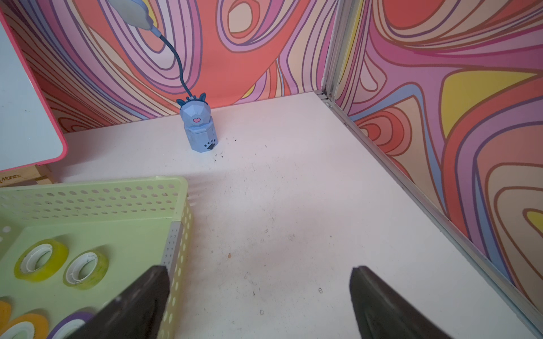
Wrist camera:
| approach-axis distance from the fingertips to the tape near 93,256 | 0.121 m |
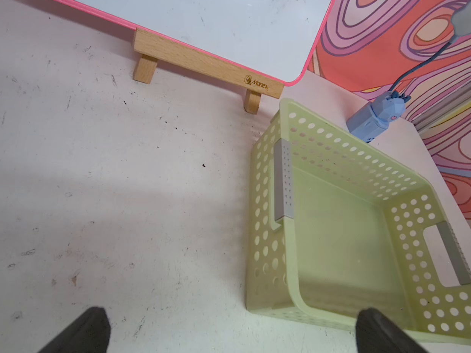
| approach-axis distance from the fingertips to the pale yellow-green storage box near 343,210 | 0.261 m |
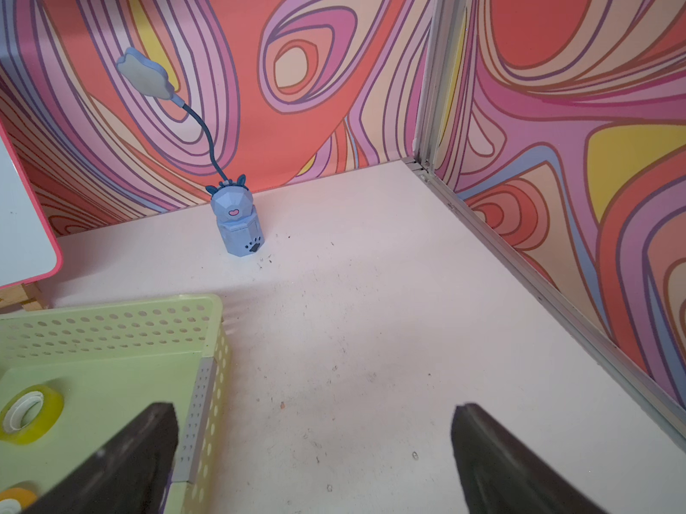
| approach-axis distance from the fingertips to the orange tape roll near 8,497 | 0.072 m |
